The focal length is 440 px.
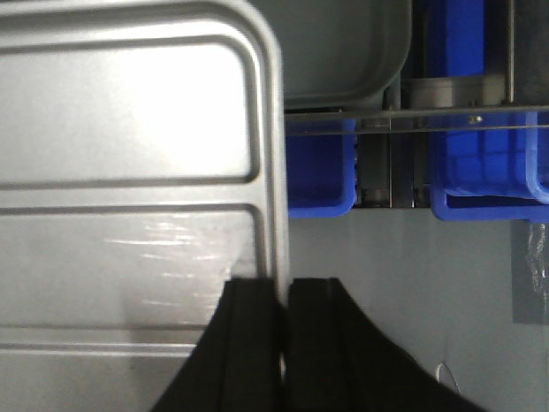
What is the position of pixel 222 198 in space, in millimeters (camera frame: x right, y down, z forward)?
(-16, -2, 132)

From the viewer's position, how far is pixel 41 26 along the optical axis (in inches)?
4.99

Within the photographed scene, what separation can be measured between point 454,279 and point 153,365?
908 mm

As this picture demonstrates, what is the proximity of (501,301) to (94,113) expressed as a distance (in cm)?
105.9

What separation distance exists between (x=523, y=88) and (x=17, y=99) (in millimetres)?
236

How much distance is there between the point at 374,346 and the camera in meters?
0.085

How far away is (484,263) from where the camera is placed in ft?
3.073

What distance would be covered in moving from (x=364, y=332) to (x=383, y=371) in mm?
13

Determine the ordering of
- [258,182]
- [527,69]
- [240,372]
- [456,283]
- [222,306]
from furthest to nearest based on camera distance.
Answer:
1. [456,283]
2. [527,69]
3. [258,182]
4. [222,306]
5. [240,372]

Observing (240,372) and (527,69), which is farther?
(527,69)

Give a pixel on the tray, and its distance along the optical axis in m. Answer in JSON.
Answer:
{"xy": [127, 170], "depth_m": 0.133}

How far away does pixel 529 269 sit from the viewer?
1.021m

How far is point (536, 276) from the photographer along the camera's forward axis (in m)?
1.024

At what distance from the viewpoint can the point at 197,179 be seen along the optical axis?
13.2 centimetres

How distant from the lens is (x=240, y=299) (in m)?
0.107

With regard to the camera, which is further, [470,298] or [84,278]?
[470,298]

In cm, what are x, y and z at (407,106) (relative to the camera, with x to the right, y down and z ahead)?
(8.4, -6.3, 27.3)

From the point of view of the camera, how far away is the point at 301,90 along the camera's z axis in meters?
0.253
